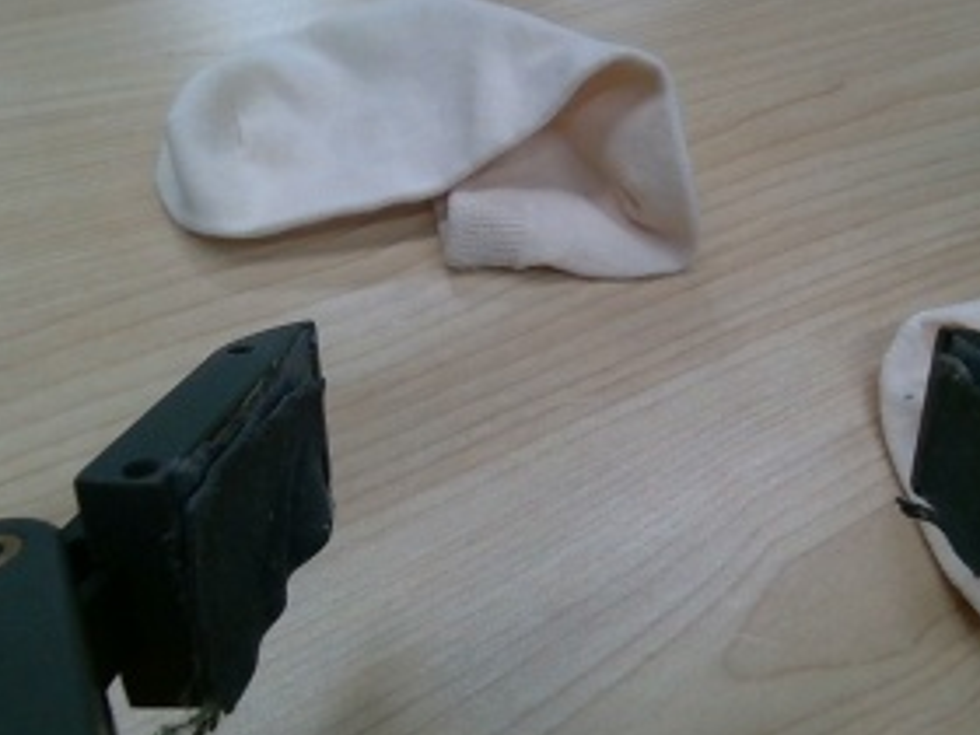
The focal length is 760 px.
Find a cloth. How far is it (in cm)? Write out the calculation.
Location: (435, 99)
Opposite edges: (181, 94), (688, 155)
Size in the image = sqrt((688 - 181)^2 + (155 - 94)^2) = 511 px
Actual size ≈ 12.6 cm
Depth = focal length * actual size / size in the image = 760 * 12.6 / 511 = 18.7 cm
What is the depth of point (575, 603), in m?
0.132
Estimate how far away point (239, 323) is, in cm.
16.5
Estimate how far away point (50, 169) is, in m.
0.193
